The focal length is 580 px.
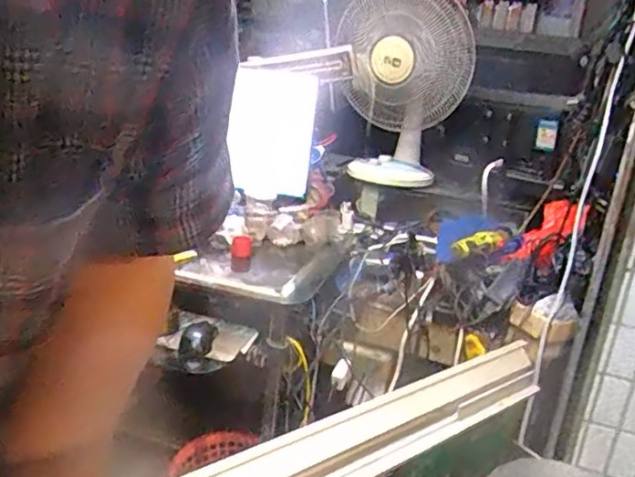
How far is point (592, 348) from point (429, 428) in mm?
849

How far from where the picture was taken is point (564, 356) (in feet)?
3.736

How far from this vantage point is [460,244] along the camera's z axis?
50.48 inches

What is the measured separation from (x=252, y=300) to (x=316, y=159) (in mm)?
589

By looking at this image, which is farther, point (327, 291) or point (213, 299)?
point (327, 291)

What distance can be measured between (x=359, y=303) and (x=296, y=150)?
1.535 ft

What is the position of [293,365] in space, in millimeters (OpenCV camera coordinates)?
(-54, 284, 1306)

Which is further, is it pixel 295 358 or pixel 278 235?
pixel 278 235

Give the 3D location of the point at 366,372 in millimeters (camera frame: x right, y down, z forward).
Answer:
(107, 293, 1275)

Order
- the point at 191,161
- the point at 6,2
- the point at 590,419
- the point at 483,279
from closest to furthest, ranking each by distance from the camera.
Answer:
the point at 6,2
the point at 191,161
the point at 590,419
the point at 483,279

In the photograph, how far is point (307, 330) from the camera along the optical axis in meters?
1.354

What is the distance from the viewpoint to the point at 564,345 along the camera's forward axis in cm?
113.8

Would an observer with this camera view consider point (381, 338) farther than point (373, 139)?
No

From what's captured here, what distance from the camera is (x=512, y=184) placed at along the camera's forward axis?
1.723m

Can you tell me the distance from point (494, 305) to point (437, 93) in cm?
97.1

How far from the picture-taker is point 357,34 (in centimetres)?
188.8

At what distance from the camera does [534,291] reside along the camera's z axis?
1180mm

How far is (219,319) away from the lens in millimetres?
1284

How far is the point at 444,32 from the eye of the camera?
5.588 ft

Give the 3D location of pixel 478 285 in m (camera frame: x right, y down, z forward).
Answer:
(0.338, 0.099, 1.225)

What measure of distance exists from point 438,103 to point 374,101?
0.216 meters

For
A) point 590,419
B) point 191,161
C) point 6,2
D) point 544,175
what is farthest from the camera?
point 544,175

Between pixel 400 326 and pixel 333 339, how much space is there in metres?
0.155
